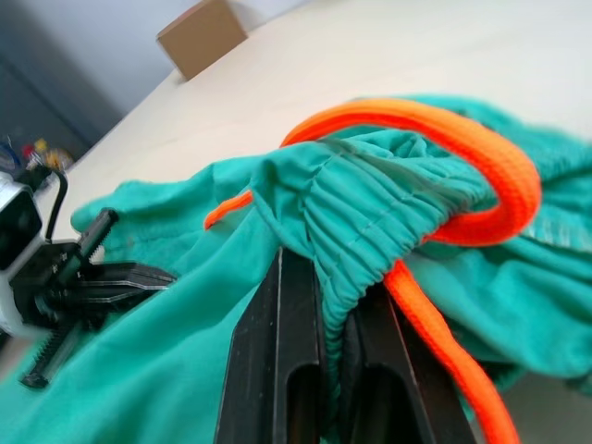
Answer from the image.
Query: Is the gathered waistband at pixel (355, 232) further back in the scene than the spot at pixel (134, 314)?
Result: no
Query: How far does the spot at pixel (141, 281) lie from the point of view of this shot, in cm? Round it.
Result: 20 cm
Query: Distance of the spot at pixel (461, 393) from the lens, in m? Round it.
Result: 0.06 m
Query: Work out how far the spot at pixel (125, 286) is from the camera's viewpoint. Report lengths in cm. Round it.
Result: 20 cm
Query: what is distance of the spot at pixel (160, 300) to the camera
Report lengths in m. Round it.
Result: 0.12 m
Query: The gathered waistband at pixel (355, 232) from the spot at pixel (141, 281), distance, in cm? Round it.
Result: 17 cm
